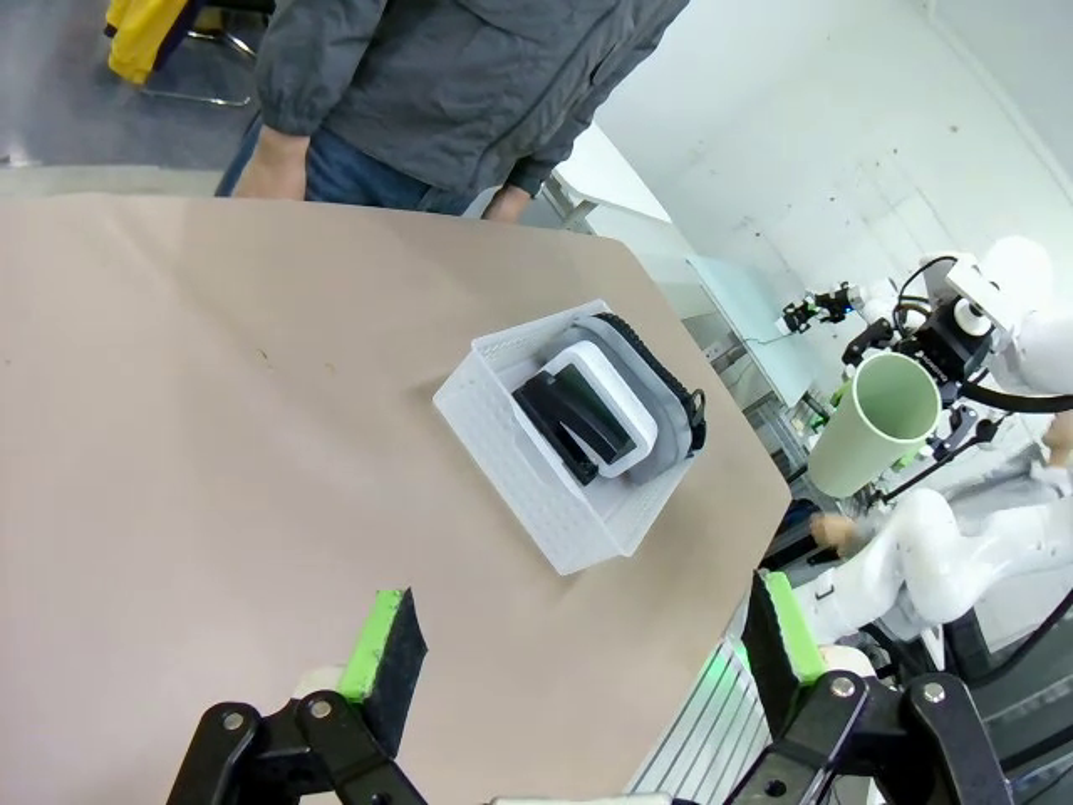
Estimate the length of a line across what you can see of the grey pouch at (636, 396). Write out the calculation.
Real size ~ 18.3 cm
Opposite edges: (582, 319), (682, 460)
Size in the image = sqrt((682 - 582)**2 + (460 - 319)**2) = 173 px
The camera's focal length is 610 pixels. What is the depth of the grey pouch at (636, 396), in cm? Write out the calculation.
Distance from the camera = focal length * real size / size in the image = 610 * 18.3 / 173 = 64.5 cm
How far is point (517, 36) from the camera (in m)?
0.576
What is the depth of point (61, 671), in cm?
21.3
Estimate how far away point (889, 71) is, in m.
2.767
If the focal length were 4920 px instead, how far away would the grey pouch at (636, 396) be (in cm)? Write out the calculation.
Distance from the camera = focal length * real size / size in the image = 4920 * 18.3 / 173 = 520.4 cm
